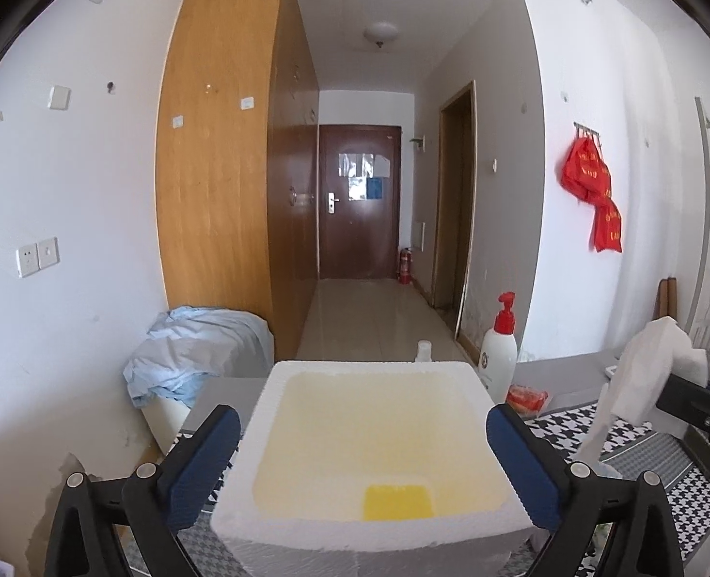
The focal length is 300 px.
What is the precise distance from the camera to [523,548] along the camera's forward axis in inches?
6.90

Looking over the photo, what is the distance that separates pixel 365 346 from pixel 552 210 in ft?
5.103

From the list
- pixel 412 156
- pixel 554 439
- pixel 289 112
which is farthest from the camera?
pixel 412 156

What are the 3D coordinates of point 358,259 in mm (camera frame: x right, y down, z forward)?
(49, -376, 3848)

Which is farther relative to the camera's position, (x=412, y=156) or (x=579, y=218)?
(x=412, y=156)

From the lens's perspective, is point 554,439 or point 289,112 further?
point 289,112

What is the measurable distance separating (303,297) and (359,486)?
2262mm

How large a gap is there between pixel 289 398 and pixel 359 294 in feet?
10.093

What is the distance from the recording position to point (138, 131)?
3.052ft

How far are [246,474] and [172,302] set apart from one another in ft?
4.874

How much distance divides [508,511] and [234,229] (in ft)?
4.452

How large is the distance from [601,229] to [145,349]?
223.0cm

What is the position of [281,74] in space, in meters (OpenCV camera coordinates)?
(-0.385, -1.131, 1.231)

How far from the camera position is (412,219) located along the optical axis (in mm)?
3681

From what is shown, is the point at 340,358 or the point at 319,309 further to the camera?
the point at 319,309

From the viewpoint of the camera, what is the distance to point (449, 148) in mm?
2433

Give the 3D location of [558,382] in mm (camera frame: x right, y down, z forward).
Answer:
(393, 170, 458)

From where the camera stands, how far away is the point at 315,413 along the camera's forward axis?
0.804 ft

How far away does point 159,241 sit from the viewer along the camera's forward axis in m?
1.233

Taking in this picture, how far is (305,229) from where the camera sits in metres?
2.528

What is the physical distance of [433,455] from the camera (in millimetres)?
255

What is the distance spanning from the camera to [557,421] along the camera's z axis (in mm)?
356

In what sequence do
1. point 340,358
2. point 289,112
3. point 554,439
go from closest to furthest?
point 554,439
point 289,112
point 340,358
